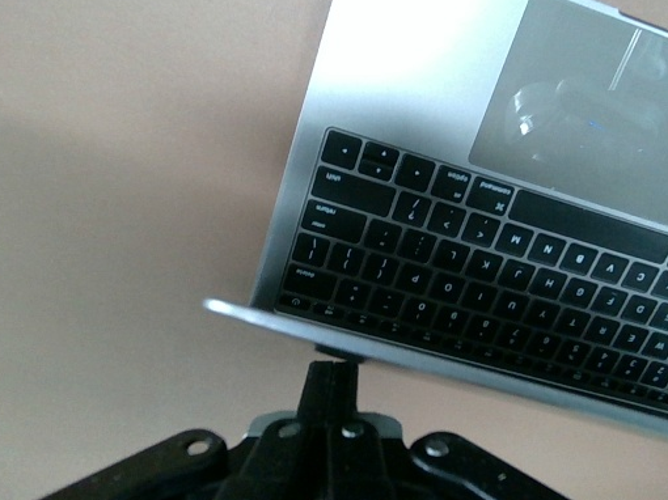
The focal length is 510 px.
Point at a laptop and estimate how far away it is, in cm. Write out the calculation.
Pixel: (527, 207)
Endpoints: (491, 387), (613, 10)
Apparent size = √((613 − 491)² + (387 − 10)²) = 396 px
True size ≈ 20.9 cm
Distance from the camera = focal length × true size ÷ apparent size = 510 × 20.9 ÷ 396 = 26.9 cm
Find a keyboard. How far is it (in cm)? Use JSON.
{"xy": [419, 253], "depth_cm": 26.6}
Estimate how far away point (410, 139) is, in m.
0.247
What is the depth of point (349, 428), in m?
0.117
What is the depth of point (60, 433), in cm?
30.5
